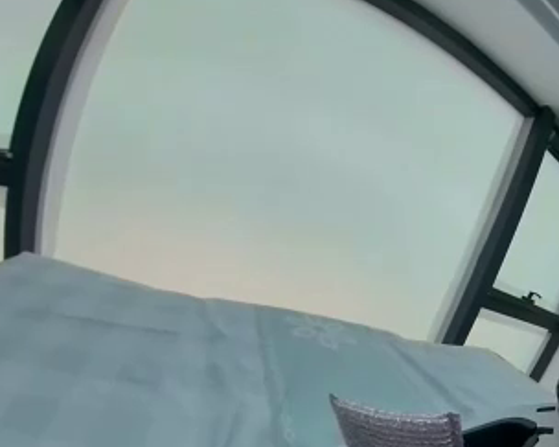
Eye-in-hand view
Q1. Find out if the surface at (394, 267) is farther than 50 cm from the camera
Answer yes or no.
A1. yes

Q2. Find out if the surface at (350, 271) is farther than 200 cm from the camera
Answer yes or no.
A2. no

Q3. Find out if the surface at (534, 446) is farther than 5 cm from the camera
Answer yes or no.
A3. yes

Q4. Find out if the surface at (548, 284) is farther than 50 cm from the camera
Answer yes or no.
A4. yes

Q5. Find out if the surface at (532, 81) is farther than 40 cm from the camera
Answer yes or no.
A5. yes

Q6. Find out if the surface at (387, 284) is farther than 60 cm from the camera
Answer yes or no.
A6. yes

